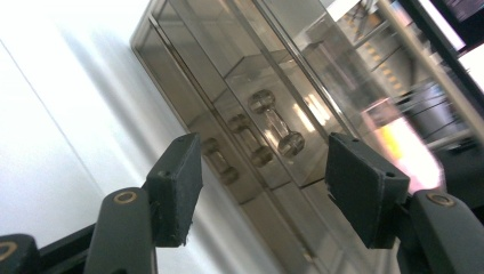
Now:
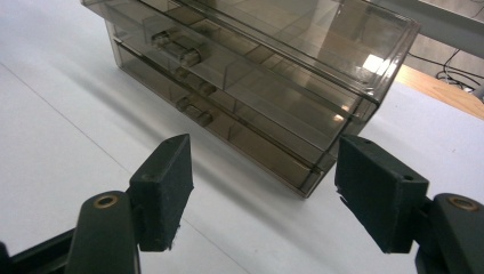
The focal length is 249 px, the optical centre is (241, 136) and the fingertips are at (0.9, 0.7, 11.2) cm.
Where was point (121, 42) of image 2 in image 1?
[157, 27]
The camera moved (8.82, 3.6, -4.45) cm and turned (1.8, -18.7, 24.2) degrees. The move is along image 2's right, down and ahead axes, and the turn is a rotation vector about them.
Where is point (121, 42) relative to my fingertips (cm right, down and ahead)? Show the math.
In image 1: (157, 27)
Lens distortion: small
Corrected for the turn = (157, 27) rotated by (-1.8, 18.7, -24.2) degrees = (208, 68)
Disparity in x = 208 - 121 = 87 px
Pixels from centre = 208 - 241 = -33 px
Depth = (focal length · move right - pixels from centre · move ahead) / disparity = (249 · 8.82 - (-33) · (-4.45)) / 87 = (2196.18 - 146.85) / 87 = 2049.33 / 87 = 23.6 cm
Right of the camera ≈ -11.5 cm
Down from the camera ≈ -9.0 cm
From the fingertips = (right, down, depth) - fingertips = (-11.5, -9.0, 23.6) - (0.9, 0.7, 11.2) = (-12.4, -9.7, 12.4) cm
Between the fingers? no
